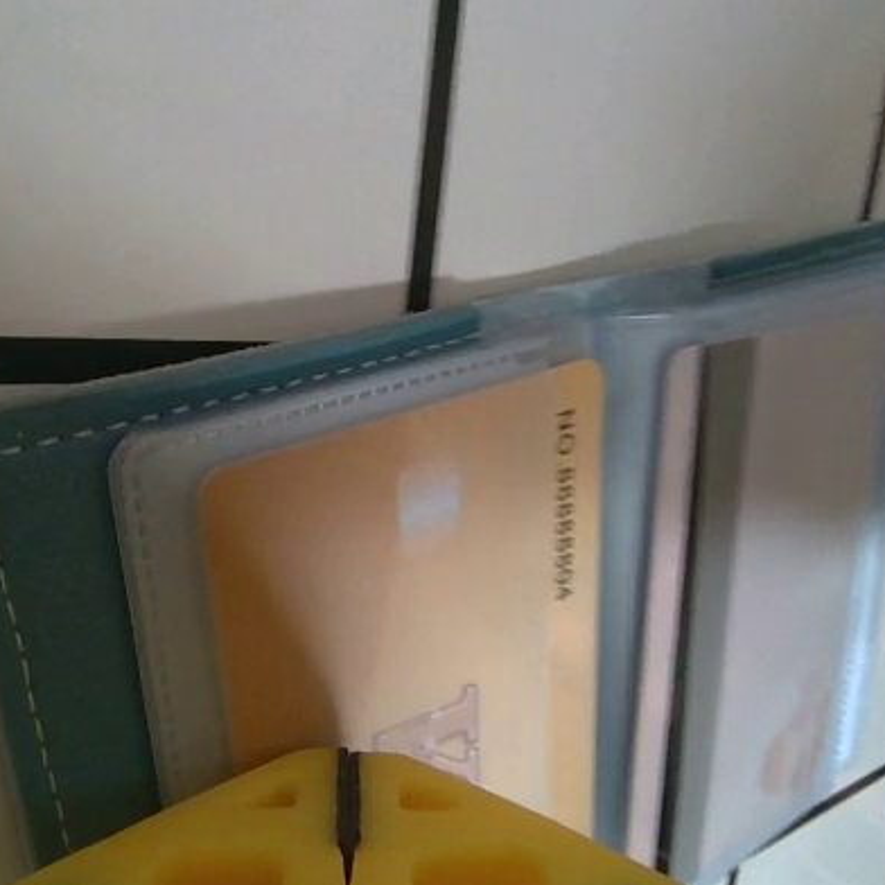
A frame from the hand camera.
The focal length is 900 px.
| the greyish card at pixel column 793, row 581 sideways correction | right by 73 millimeters |
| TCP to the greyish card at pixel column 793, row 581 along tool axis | 55 millimeters |
